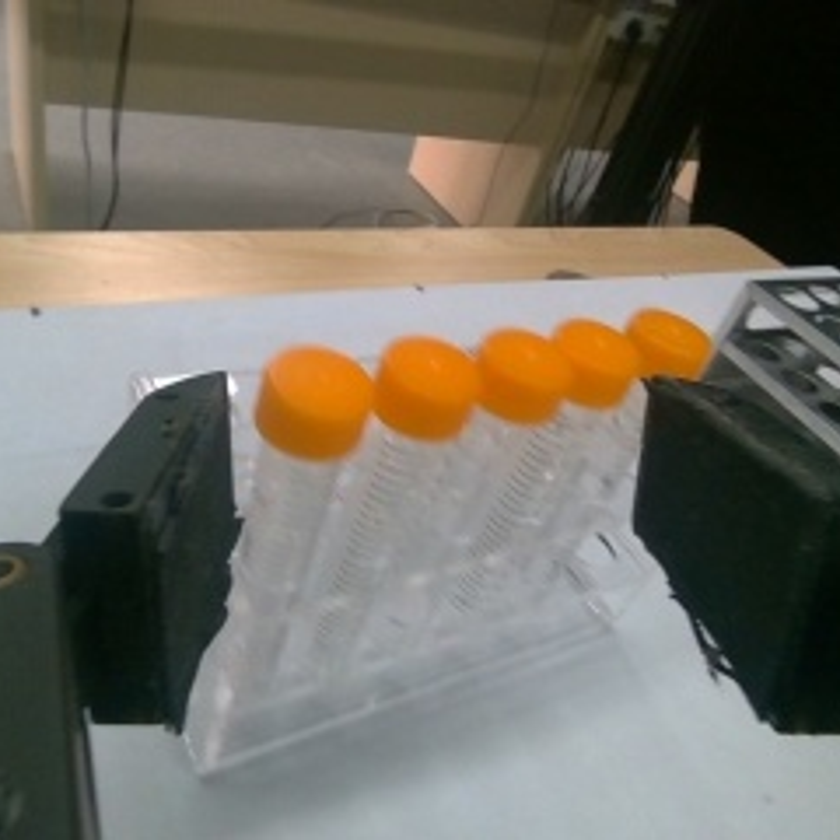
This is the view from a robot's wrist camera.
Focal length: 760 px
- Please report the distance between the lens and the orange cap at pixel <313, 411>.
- Looking through the camera, the orange cap at pixel <313, 411> is about 13.3 cm away.
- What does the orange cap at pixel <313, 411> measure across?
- The width across the orange cap at pixel <313, 411> works out to 1.9 cm.
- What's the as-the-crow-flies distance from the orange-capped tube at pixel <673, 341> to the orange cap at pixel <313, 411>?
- The Euclidean distance from the orange-capped tube at pixel <673, 341> to the orange cap at pixel <313, 411> measures 9.8 cm.
